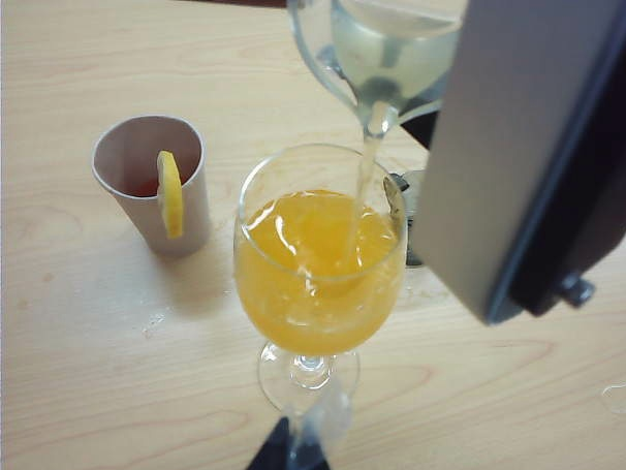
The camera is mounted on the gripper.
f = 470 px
In which direction and by how much should the end effector translate sideways to align with the beige paper cup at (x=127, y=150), in millimetres?
148 millimetres to the left
Left/right offset of the lemon slice with respect to the end effector, in millimetres?
90 millimetres to the left
Give me the depth of the lemon slice. Measure in millimetres.
271 millimetres
How far forward is the beige paper cup, measured from the fingertips along where the gripper points, in millimetres?
269 millimetres
